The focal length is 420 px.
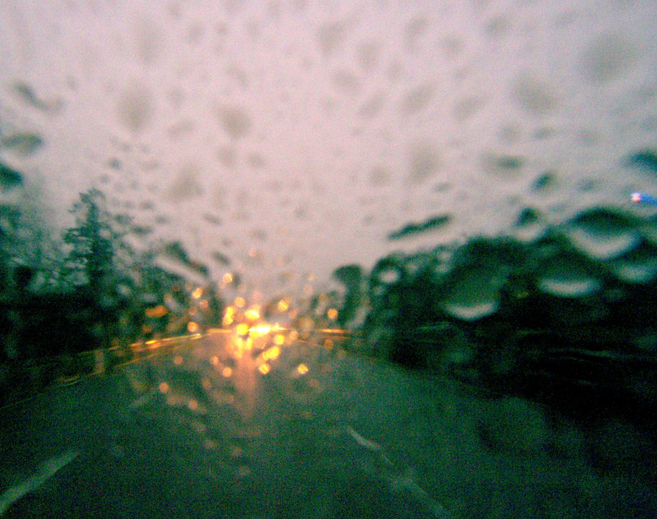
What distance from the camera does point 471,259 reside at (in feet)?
211

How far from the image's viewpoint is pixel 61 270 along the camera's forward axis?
136 feet

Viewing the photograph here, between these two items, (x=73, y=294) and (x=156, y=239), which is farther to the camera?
(x=156, y=239)

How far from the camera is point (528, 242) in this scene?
6763 centimetres

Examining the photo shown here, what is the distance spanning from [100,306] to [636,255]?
215 feet

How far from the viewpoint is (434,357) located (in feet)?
46.3

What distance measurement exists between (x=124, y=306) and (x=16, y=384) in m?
42.9

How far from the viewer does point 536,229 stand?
7020 cm

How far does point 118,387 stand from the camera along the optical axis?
11059 millimetres

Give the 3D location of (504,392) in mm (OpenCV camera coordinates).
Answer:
(3804, 3015, 10134)

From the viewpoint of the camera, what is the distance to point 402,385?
11.3m

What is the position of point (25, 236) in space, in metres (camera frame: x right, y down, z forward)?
(-18.08, -1.68, 22.42)

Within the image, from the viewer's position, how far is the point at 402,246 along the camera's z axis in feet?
249

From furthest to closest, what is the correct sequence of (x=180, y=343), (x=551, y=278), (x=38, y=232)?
(x=551, y=278) → (x=180, y=343) → (x=38, y=232)

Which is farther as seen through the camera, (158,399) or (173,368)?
(173,368)

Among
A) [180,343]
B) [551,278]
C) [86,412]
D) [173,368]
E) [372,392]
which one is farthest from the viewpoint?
[551,278]

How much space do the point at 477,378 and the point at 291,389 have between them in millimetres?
5148

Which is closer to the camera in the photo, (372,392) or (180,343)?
(372,392)

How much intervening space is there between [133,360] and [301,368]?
39.7ft

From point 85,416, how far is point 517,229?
72.3 meters

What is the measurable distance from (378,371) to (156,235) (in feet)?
188

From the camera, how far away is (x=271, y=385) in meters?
11.0

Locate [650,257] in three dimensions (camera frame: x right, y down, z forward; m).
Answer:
(39.08, 0.61, 63.89)
